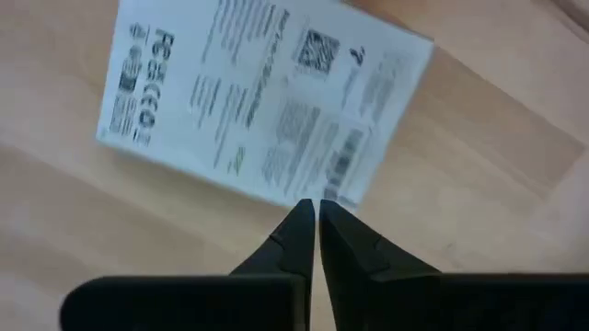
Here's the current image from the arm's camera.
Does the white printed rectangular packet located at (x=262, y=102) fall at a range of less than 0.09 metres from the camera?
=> no
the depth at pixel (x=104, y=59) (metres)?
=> 0.127 metres.
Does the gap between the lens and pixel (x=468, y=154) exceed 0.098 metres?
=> yes
